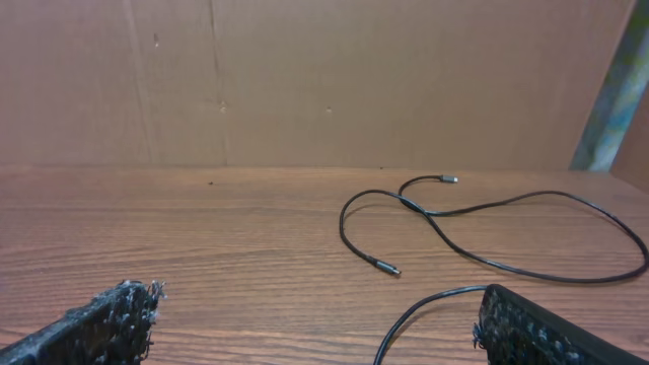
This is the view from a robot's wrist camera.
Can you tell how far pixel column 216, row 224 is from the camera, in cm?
It's roughly 45.4 cm from the lens.

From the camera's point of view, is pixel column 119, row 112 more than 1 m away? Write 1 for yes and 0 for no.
0

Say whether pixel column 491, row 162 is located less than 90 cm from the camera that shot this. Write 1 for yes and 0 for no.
1

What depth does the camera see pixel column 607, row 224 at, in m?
Estimated at 0.462 m.

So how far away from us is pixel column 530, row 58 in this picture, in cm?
I'd estimate 54.7 cm.

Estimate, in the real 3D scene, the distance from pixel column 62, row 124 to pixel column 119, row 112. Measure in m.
Somewhere around 0.115 m.

